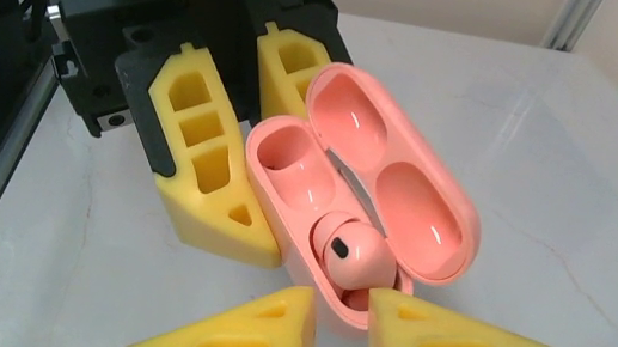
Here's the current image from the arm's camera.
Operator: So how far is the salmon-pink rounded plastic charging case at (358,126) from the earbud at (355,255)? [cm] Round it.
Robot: Around 3 centimetres
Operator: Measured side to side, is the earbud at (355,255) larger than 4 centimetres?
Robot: No
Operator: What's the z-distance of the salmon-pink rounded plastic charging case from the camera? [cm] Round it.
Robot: Around 12 centimetres
